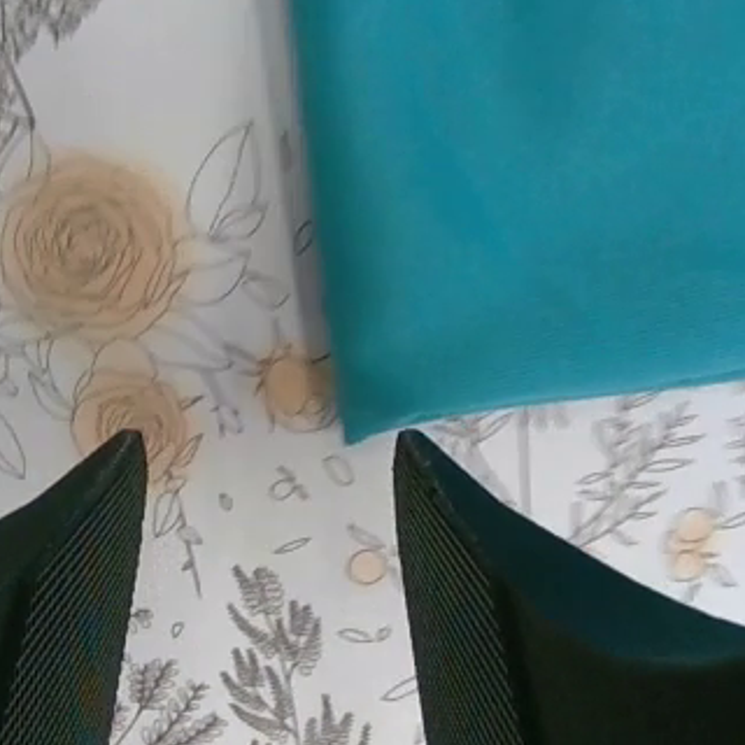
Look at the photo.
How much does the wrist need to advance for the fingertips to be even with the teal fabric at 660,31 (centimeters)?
That'd be 8.1 cm.
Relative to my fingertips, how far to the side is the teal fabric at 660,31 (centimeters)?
Approximately 7.8 cm right.
